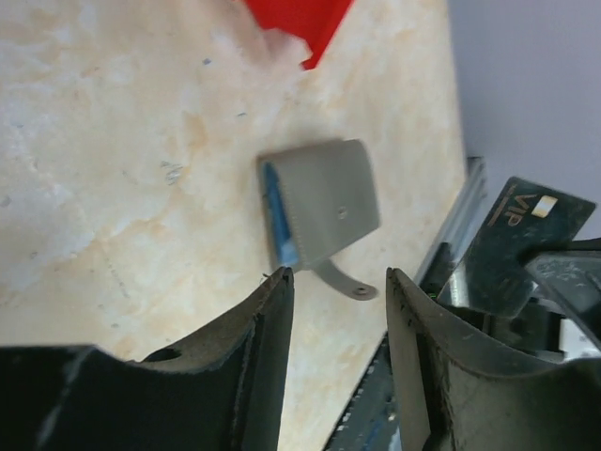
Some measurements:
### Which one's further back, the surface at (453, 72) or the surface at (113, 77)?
The surface at (453, 72) is farther.

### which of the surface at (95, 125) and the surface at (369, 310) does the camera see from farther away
The surface at (369, 310) is deeper.

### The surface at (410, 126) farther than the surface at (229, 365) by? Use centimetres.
Something like 36.3 cm.

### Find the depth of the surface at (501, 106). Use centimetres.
59.6 cm.

